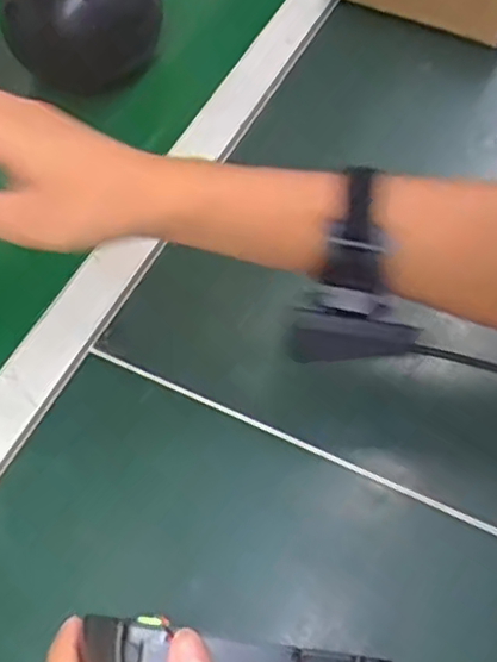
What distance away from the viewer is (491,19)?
0.599 meters

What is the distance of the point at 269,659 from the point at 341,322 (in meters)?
0.166

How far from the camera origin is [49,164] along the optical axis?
35.6 centimetres

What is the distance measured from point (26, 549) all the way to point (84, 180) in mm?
204

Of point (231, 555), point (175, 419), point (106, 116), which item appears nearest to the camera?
point (231, 555)

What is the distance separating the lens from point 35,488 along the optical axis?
1.347 feet

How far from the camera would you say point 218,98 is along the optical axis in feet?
1.971

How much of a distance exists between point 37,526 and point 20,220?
17.0cm

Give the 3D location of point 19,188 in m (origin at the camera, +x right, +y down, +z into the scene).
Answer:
(-0.117, -0.073, 0.357)

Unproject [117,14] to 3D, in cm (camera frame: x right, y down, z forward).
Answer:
(-10.4, -25.1, 54.9)

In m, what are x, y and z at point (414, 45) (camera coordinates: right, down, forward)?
(0.154, -0.265, 0.648)

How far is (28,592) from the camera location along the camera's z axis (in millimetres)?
385

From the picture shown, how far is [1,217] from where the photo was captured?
356 mm

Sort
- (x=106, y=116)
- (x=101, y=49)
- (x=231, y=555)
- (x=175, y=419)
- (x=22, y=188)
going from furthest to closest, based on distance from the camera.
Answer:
(x=106, y=116), (x=101, y=49), (x=175, y=419), (x=231, y=555), (x=22, y=188)

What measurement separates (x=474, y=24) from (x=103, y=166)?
0.412m

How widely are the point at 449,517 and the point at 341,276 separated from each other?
0.150 m

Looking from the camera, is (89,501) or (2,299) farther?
(2,299)

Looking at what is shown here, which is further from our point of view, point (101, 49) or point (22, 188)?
point (101, 49)

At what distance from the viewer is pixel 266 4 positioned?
1080mm

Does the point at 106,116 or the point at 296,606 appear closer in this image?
the point at 296,606

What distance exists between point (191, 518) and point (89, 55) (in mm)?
383

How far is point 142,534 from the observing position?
0.401 meters

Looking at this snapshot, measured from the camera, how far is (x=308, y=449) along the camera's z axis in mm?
425
